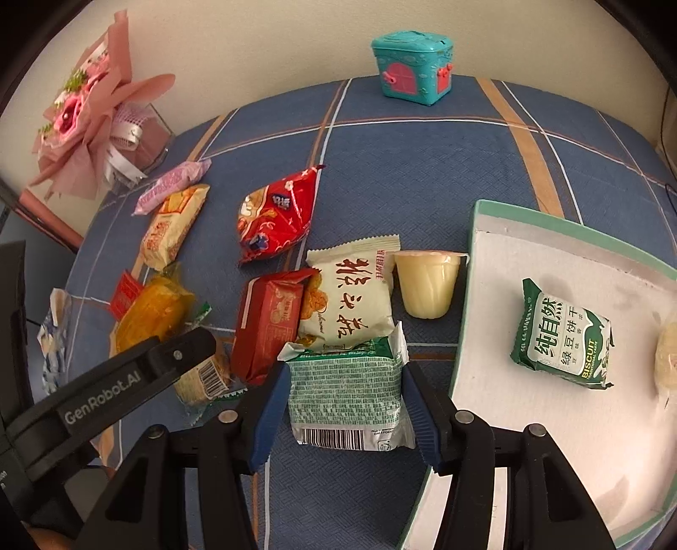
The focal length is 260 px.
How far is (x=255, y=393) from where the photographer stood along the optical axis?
0.087 meters

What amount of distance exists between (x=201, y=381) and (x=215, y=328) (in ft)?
0.155

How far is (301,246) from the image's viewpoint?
0.631 ft

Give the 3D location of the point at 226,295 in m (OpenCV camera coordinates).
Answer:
(-0.094, -0.002, 0.194)

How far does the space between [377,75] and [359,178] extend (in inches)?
9.67

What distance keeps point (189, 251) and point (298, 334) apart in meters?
0.159

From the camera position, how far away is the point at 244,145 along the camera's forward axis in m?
0.268

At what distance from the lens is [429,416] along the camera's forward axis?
0.076 metres

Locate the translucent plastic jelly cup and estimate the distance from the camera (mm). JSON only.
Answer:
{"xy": [427, 284], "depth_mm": 133}

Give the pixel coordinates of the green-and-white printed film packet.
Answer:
(345,394)

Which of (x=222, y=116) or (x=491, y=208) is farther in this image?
(x=222, y=116)

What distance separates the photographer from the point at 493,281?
0.147 m

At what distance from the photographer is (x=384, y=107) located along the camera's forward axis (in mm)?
236

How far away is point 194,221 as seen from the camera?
0.238 meters

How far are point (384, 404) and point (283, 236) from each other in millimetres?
111

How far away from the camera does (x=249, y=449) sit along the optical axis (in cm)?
6.4

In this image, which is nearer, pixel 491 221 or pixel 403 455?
pixel 403 455

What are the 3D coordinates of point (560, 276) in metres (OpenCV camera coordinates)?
(0.152, -0.015, 0.134)

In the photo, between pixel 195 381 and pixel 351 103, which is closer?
pixel 195 381
